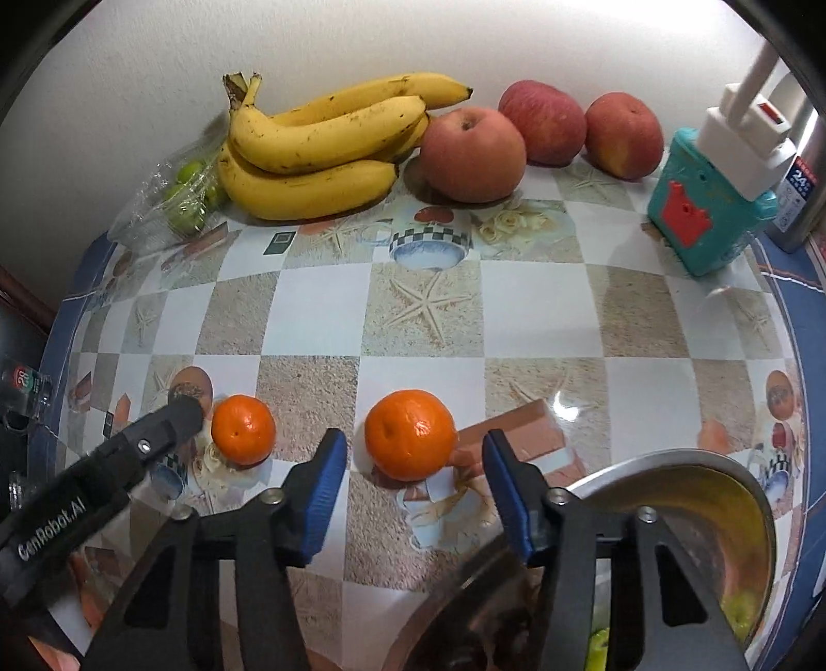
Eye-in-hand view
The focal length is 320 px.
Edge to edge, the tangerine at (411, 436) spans 37 mm.
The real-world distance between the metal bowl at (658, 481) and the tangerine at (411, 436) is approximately 116 mm.
